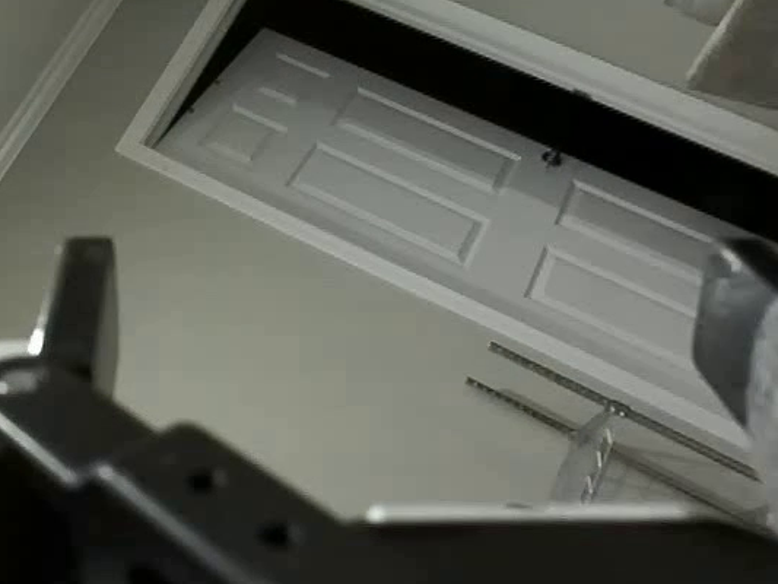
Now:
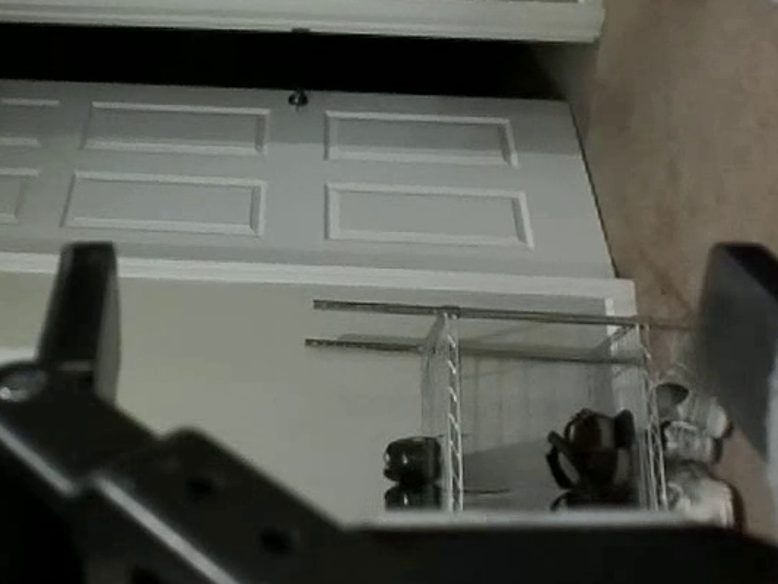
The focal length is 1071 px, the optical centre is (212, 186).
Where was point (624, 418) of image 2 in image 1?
hidden
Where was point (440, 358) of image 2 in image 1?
[590, 448]
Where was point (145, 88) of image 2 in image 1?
[411, 92]
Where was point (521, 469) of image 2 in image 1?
out of view
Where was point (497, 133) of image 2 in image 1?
hidden
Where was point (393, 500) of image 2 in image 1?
hidden
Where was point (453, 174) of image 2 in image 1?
[676, 287]
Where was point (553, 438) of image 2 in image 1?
hidden
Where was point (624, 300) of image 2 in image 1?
out of view
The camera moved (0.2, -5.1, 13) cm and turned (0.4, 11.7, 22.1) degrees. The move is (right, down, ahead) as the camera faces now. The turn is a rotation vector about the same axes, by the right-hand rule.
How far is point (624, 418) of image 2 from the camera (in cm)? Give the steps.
In image 1: hidden, so can't triangulate
Depth by eye: about 230.9 cm
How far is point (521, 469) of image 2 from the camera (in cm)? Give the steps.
In image 1: out of view, so can't triangulate
Depth by eye: about 251.8 cm
